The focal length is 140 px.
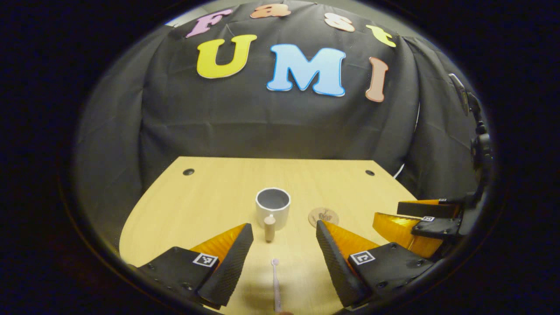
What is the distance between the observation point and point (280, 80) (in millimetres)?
549

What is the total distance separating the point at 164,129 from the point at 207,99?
1.202 feet

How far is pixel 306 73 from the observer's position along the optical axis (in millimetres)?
534

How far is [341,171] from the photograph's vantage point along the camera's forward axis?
541mm

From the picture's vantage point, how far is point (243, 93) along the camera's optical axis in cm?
58.2

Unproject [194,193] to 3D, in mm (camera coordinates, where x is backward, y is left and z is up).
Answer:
(-330, 239, -105)

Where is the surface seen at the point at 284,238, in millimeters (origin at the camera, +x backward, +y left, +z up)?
(-247, -10, -183)

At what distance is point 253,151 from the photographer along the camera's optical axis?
721 mm

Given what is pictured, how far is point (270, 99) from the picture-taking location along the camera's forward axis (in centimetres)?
60.2

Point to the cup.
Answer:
(273,207)

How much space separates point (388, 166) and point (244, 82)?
0.990 meters

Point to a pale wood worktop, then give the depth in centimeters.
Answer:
(210, 197), 32.8 centimeters

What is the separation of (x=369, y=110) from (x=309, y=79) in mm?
392

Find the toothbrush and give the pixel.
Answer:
(275, 284)

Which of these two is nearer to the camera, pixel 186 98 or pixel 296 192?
pixel 296 192

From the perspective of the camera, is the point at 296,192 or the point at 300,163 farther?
the point at 300,163

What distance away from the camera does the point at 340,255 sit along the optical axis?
0.062 meters

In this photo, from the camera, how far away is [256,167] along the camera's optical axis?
512 mm

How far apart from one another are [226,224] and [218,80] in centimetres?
69.0

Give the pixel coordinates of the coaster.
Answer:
[323, 216]

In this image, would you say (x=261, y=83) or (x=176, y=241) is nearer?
(x=176, y=241)
